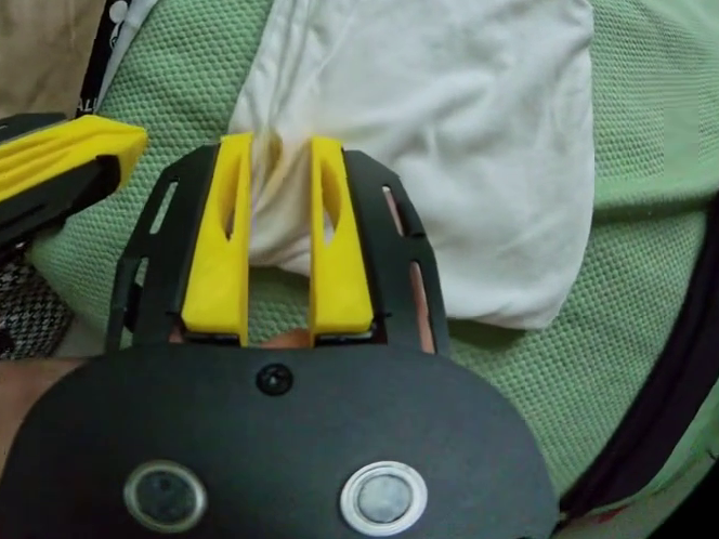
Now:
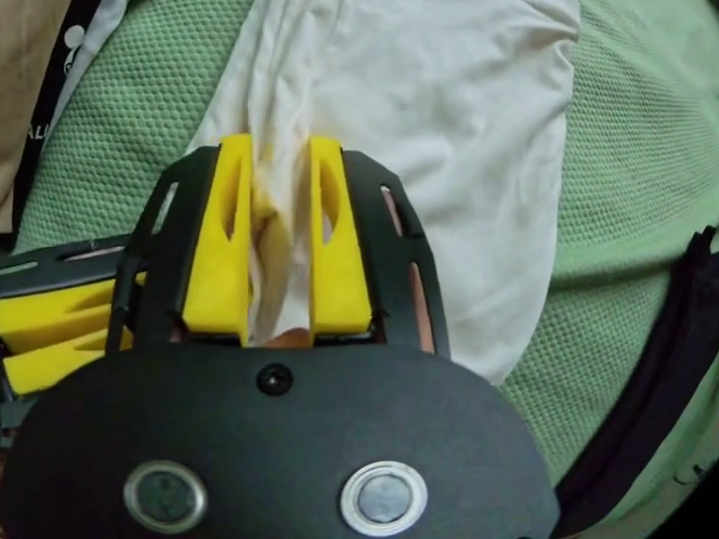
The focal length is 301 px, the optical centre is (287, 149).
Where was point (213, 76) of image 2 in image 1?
[255, 35]
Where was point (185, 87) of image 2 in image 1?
[229, 47]
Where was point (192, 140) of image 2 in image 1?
[240, 93]
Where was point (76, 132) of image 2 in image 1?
[124, 103]
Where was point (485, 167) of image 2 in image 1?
[519, 97]
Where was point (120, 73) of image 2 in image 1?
[164, 43]
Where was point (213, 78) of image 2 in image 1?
[255, 36]
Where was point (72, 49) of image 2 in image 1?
[116, 23]
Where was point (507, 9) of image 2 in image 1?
out of view
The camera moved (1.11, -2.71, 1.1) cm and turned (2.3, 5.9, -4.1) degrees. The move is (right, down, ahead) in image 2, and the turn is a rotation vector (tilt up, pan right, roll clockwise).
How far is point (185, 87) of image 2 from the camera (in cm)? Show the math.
In image 1: (229, 47)
Lens distortion: small
Corrected for the turn = (229, 47) rotated by (-2.3, -5.9, 4.1) degrees = (204, 53)
Disparity in y = 53 - 87 = -34 px
Pixels from centre = 53 - 149 = -96 px
Depth = (focal length * move down - pixels from centre * move ahead) / disparity = (301 * (-2.71) - (-96) * 1.1) / (-34) = (-815.71 - (-105.6)) / (-34) = -710.11 / (-34) = 20.9 cm
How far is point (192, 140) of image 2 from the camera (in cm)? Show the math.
In image 1: (240, 93)
Lens distortion: small
Corrected for the turn = (240, 93) rotated by (-2.3, -5.9, 4.1) degrees = (212, 100)
Disparity in y = 100 - 140 = -40 px
Pixels from centre = 100 - 149 = -49 px
Depth = (focal length * move down - pixels from centre * move ahead) / disparity = (301 * (-2.71) - (-49) * 1.1) / (-40) = (-815.71 - (-53.9)) / (-40) = -761.81 / (-40) = 19.0 cm
